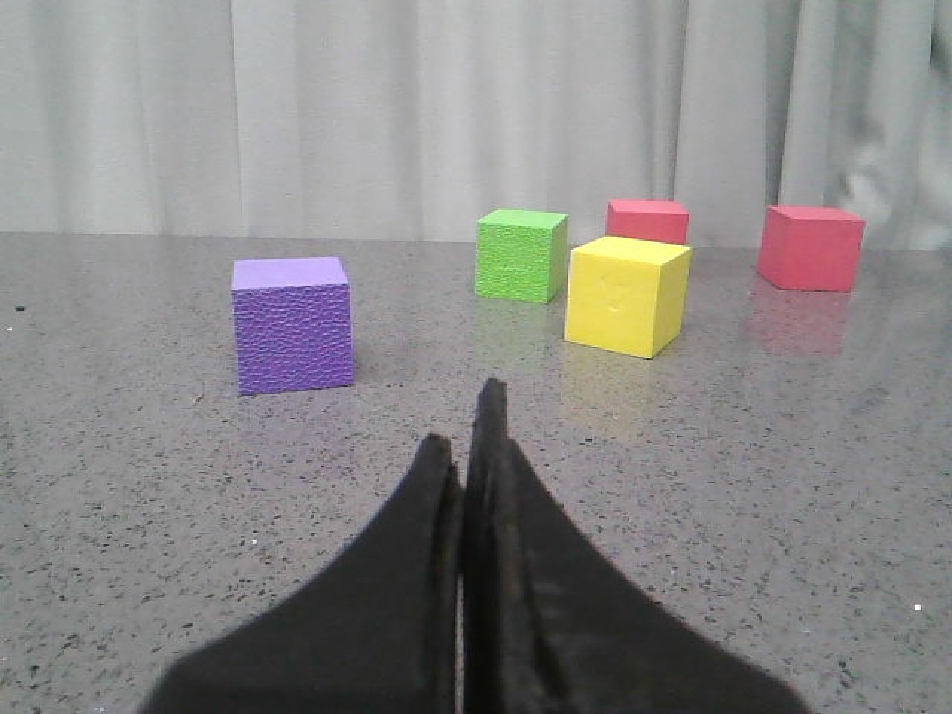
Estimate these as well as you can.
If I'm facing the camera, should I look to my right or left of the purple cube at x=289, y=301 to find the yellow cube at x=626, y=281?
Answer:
left
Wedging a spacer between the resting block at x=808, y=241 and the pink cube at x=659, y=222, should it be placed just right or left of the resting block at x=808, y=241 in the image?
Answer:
left
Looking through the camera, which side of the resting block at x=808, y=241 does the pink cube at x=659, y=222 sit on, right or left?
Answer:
left
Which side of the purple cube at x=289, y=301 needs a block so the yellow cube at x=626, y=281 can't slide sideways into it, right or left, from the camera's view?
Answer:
right
